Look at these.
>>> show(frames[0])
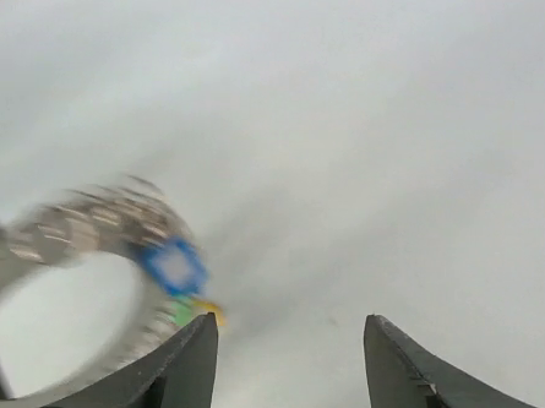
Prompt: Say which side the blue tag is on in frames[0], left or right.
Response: left

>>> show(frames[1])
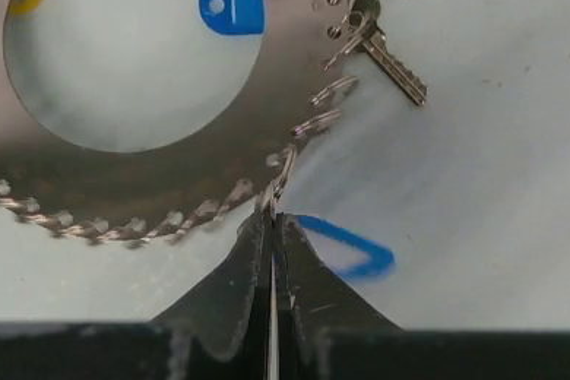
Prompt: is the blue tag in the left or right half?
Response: right

